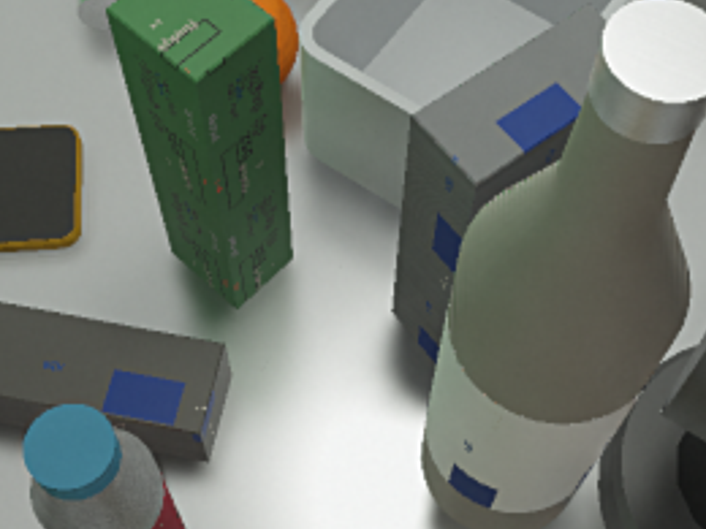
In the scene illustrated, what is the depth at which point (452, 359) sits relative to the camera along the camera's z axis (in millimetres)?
402

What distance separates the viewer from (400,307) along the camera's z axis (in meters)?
0.553

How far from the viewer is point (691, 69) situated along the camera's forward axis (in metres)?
0.266

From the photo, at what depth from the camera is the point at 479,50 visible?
64.1cm

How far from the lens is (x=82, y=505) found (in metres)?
0.395

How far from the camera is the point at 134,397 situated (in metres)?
0.505

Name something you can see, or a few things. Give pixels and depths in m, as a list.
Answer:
- box [4, 359]: 0.513 m
- bin [449, 6]: 0.655 m
- bottle [571, 283]: 0.329 m

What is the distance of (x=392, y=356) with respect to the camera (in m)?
0.558

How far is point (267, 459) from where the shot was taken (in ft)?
1.749
